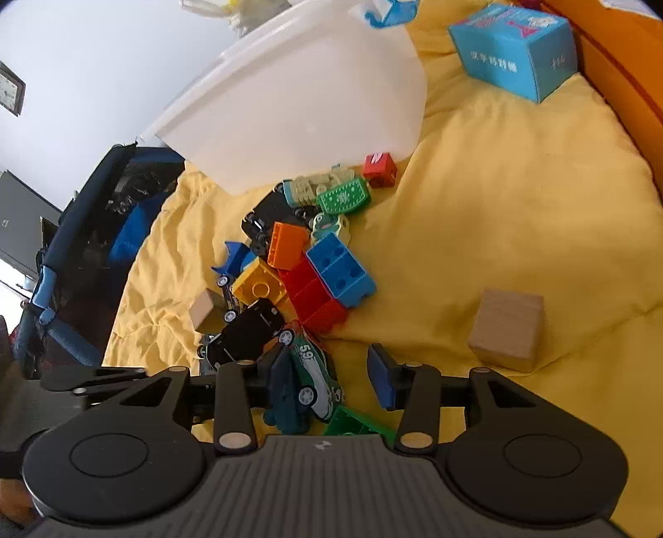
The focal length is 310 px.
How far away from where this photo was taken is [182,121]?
240mm

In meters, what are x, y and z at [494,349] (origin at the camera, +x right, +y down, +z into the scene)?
(0.070, 0.030, 0.115)

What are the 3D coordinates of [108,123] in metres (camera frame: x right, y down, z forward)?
(-0.848, -0.596, 0.851)

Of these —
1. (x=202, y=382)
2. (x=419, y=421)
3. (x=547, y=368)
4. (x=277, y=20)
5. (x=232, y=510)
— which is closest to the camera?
(x=232, y=510)

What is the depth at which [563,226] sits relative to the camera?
0.447ft

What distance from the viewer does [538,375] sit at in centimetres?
11.6

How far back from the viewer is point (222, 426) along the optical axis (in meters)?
0.061

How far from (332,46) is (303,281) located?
0.509 feet

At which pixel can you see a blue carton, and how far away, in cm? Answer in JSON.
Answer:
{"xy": [514, 50], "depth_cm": 16.5}

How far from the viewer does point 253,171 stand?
11.90 inches

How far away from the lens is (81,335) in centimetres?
44.9

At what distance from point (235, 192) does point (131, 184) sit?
35.95 inches

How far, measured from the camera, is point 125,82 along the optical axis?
696 millimetres

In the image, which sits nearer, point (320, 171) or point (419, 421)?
point (419, 421)

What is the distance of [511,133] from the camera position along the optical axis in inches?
7.23

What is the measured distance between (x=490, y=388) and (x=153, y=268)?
1.416ft

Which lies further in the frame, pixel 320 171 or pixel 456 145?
pixel 320 171

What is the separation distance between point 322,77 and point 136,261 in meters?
0.409

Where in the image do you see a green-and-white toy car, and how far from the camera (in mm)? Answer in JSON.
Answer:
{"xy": [315, 373], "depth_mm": 143}
